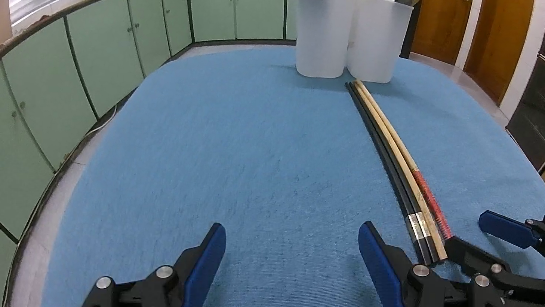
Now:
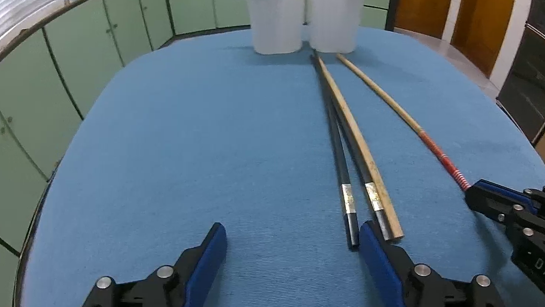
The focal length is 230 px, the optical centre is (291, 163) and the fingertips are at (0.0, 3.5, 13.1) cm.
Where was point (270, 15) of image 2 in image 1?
[318, 39]
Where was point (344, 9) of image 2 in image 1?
[386, 40]
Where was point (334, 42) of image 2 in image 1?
[373, 72]
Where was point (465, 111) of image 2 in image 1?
[488, 147]
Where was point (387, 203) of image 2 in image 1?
[433, 232]
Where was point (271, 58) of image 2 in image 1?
[310, 81]
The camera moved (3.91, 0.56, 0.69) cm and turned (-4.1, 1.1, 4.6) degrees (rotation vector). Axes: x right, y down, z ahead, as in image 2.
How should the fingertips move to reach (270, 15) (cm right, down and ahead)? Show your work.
Match in image 1: (318, 39)
Lens distortion: too large to triangulate
Depth by eye ≈ 22.6 cm
Right of the camera ≈ -2.5 cm
Down from the camera ≈ -17.2 cm
From the fingertips = (right, down, depth) − fingertips = (-2.5, -17.2, 22.6) − (0.0, 3.5, 13.1) = (-2.5, -20.7, 9.5) cm
Is that point where the fingertips would close? no
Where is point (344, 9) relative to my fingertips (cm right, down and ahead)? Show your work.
Match in image 1: (386, 40)
Lens distortion: too large to triangulate
Depth by eye ≈ 22.6 cm
Right of the camera ≈ 6.4 cm
Down from the camera ≈ -18.7 cm
From the fingertips = (right, down, depth) − fingertips = (6.4, -18.7, 22.6) − (0.0, 3.5, 13.1) = (6.4, -22.2, 9.5) cm
Is that point where the fingertips would close? no
